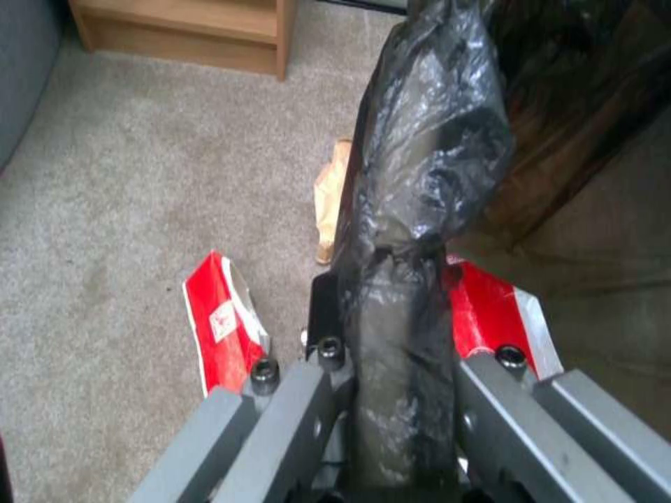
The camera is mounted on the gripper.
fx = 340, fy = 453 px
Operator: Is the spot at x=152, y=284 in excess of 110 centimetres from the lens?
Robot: no
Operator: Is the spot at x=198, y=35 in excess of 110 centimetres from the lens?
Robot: no
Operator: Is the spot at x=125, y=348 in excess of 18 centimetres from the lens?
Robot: yes
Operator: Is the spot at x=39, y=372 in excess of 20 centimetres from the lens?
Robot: yes
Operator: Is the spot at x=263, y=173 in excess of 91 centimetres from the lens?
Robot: no
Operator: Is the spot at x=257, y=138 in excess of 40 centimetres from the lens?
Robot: yes
